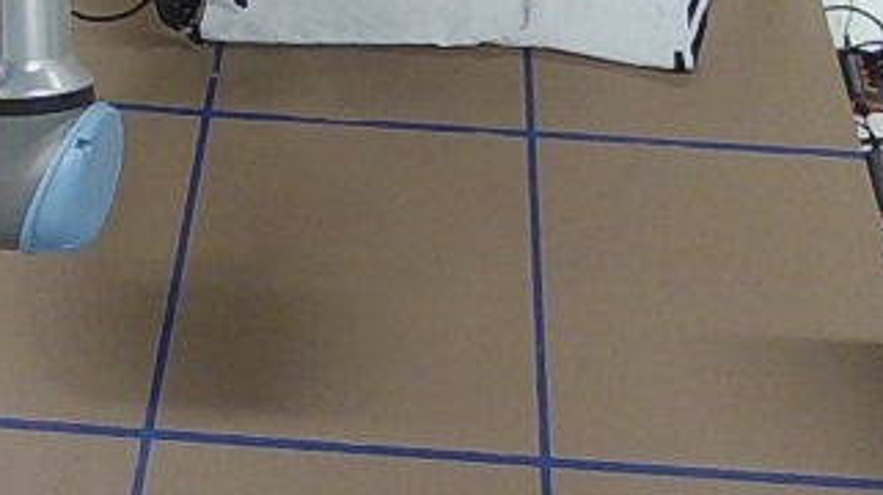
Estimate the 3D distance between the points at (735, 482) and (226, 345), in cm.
52.9
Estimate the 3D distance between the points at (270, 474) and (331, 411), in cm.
8.7
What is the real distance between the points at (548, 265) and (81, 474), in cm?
54.1
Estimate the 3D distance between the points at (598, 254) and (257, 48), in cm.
49.9
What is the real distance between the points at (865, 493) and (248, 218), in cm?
68.8
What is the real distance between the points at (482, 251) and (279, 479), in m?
0.338
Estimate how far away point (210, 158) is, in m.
1.220
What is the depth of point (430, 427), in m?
1.027
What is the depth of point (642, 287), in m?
1.120
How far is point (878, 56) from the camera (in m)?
1.381
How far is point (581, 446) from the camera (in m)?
1.015
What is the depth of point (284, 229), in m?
1.158
